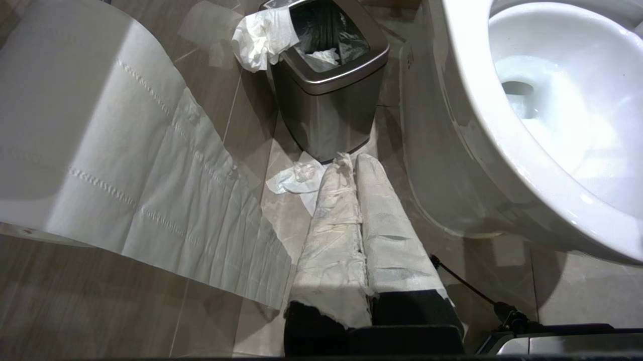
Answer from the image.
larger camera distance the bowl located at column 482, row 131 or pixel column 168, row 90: the bowl located at column 482, row 131
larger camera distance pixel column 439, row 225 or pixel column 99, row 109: pixel column 439, row 225
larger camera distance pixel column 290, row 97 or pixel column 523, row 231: pixel column 290, row 97
